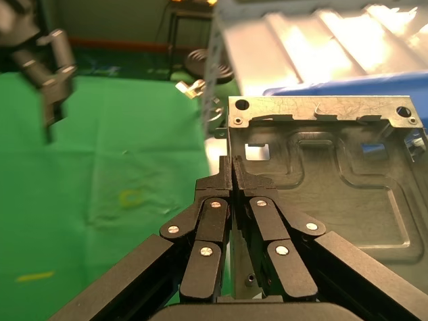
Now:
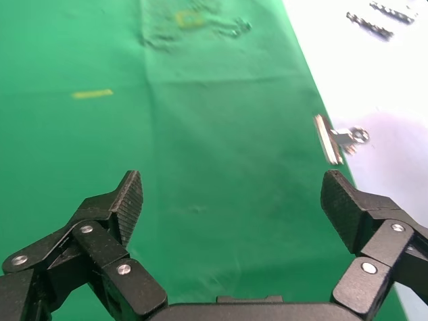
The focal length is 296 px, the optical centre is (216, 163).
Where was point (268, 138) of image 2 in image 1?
out of view
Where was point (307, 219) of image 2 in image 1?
out of view
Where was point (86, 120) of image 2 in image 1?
out of view
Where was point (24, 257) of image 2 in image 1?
on the gripper
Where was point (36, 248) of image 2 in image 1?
on the gripper
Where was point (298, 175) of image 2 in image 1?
out of view
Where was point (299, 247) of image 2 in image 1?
out of view
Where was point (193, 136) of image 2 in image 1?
out of view
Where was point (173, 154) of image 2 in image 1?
out of view
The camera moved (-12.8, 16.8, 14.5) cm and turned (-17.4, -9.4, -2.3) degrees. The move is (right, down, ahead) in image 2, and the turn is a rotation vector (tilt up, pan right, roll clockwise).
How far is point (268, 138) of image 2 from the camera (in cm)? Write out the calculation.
Match in image 1: out of view, so can't triangulate
Depth ≈ 36.9 cm
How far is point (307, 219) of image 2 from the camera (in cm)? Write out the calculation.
Match in image 1: out of view, so can't triangulate
Depth ≈ 33.1 cm
